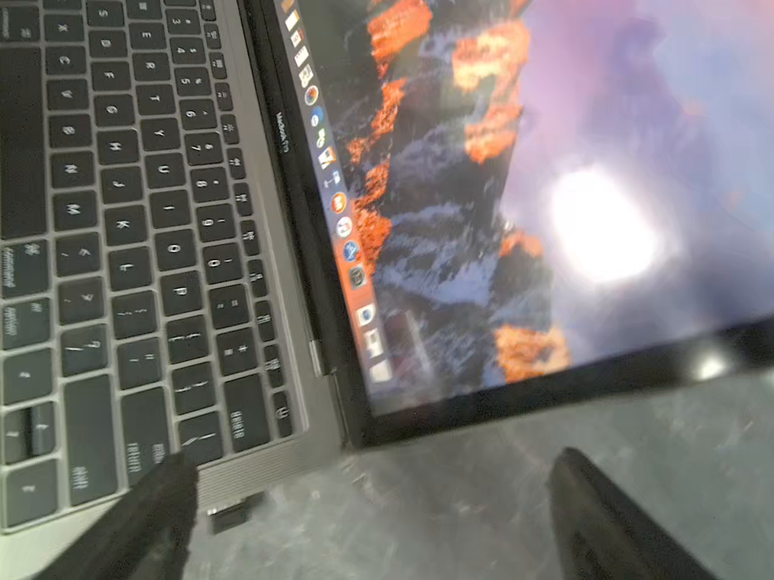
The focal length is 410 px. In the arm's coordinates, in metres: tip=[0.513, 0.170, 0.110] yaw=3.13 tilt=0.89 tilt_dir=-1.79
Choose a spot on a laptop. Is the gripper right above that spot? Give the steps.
Laptop: at (292, 185)
Where the gripper would land: (320, 465)
Offset right in the picture ≈ -0.023 m
Offset up in the picture ≈ 0.118 m
Picture right, in the arm's axes = (cos(yaw), sin(yaw)) = (cos(3.13), sin(3.13)) = (-1.000, 0.012)
Picture up, in the arm's axes = (-sin(yaw), cos(yaw)) = (-0.012, -1.000)
Move = offset right × picture right + offset up × picture up = -0.023 × (-1.000, 0.012) + 0.118 × (-0.012, -1.000) = (0.022, -0.118) m
New position = tip + move = (0.513, 0.170) + (0.022, -0.118) = (0.535, 0.052) m
Length of the move = √(0.022² + (-0.118)²) = 0.120 m
Lined up (within 0.02 m)? 0.120 ≥ 0.02, so no
